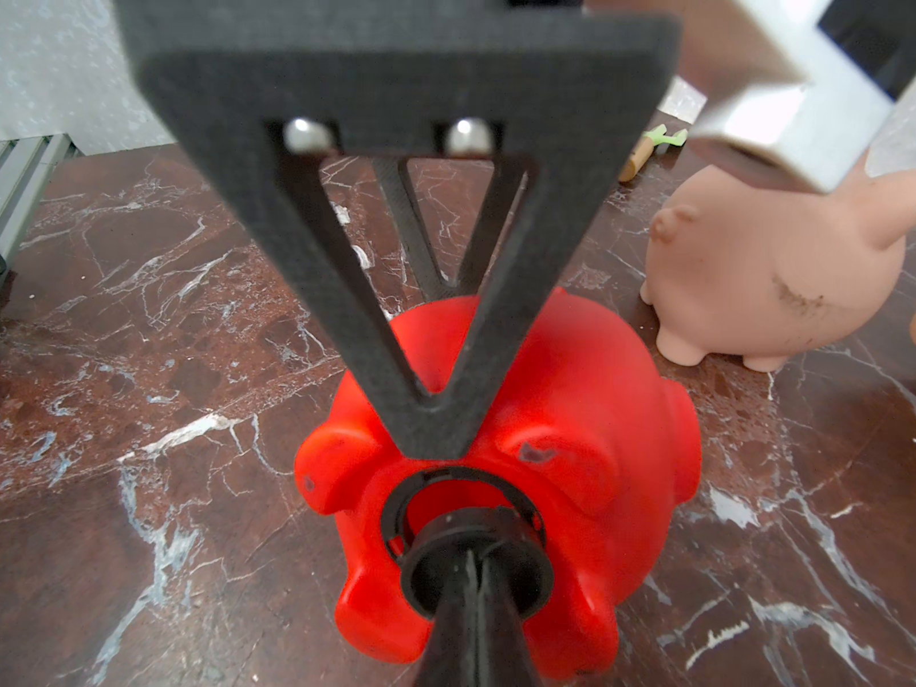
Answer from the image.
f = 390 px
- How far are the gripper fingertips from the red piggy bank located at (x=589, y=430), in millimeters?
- Approximately 43 mm.
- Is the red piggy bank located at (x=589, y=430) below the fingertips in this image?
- No.
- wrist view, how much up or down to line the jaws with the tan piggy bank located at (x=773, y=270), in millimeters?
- Moving 37 mm up aligns it.
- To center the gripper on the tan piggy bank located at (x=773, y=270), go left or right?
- Going by the photo, right.
